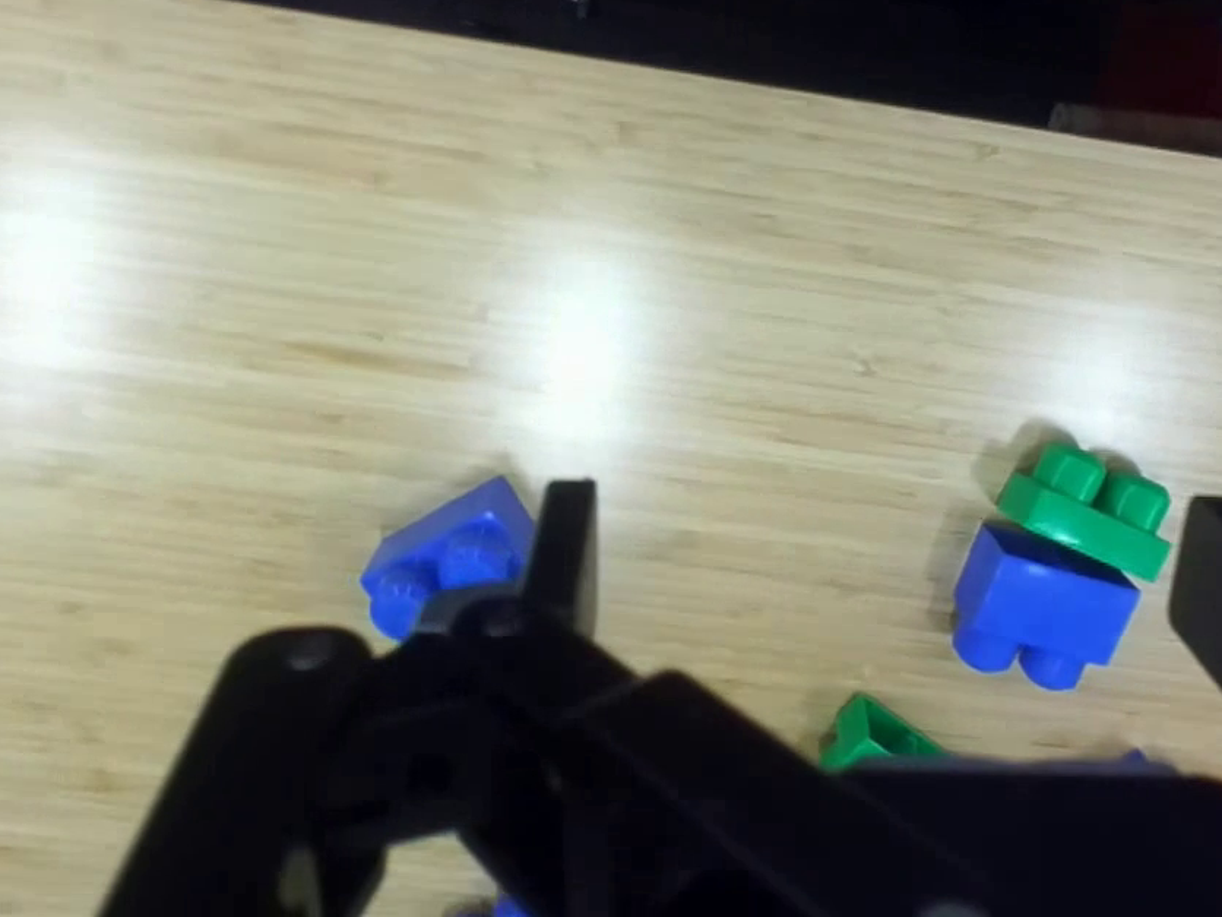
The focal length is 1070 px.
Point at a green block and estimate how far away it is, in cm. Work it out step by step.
Pixel: (1088, 509)
Endpoints: (1018, 474), (1156, 535)
Size in pixels = √((1156 - 1018)² + (535 - 474)²) = 151 px
Actual size ≈ 5.9 cm
Depth = focal length · actual size / size in pixels = 1070 · 5.9 / 151 = 41.8 cm
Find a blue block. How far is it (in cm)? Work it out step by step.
Pixel: (1042, 600)
Endpoints: (957, 581), (1114, 647)
Size in pixels = √((1114 - 957)² + (647 - 581)²) = 170 px
Actual size ≈ 6.8 cm
Depth = focal length · actual size / size in pixels = 1070 · 6.8 / 170 = 42.8 cm
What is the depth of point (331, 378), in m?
0.439
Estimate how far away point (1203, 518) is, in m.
0.155
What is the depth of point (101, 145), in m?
0.409
